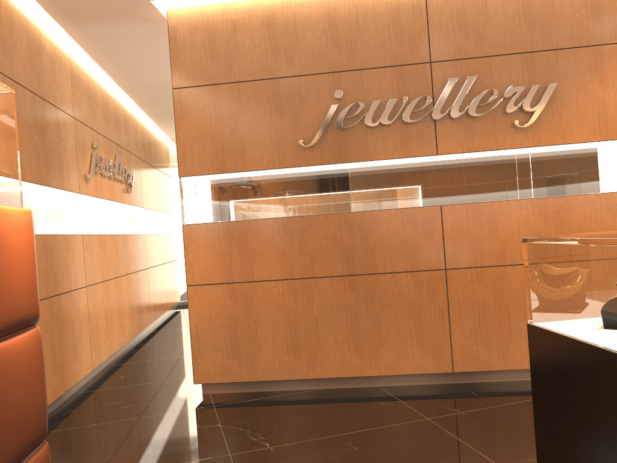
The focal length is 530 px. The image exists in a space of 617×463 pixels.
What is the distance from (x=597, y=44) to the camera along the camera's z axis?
416cm

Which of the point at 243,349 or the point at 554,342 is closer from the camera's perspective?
the point at 554,342

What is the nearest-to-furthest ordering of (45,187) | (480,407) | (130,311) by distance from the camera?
(480,407)
(45,187)
(130,311)

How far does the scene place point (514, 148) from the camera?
4.23 metres

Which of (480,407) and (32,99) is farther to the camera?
(32,99)

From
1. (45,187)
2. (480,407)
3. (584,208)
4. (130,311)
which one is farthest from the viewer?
(130,311)

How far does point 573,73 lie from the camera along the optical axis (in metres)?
4.18

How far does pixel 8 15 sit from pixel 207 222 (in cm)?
213

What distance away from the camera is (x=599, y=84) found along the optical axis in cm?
416

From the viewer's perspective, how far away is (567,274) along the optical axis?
2002 millimetres

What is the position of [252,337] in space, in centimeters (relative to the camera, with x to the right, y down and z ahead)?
(-47, 89, 445)

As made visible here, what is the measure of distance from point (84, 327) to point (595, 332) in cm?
457

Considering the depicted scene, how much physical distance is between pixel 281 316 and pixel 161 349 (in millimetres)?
2740

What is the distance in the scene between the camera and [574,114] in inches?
165

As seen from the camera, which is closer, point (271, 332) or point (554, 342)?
point (554, 342)

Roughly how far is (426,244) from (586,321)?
2.41 m

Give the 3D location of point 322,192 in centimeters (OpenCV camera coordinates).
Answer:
(11, -32, 439)

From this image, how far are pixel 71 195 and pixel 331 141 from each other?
2.55m

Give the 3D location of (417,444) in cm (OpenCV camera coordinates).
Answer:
(66, 127, 320)

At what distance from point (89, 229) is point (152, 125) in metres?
4.22

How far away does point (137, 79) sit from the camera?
6494 millimetres

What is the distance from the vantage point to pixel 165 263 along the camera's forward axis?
31.4 ft

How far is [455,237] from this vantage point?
428 centimetres
